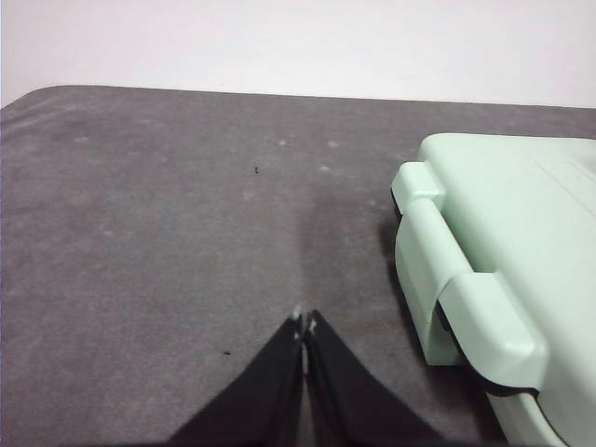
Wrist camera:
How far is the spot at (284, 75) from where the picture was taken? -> approximately 67.4 cm
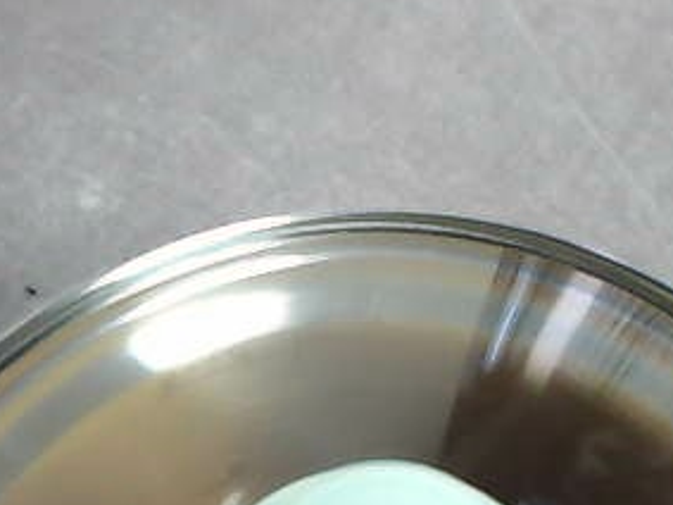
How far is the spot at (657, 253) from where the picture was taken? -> approximately 35.2 cm
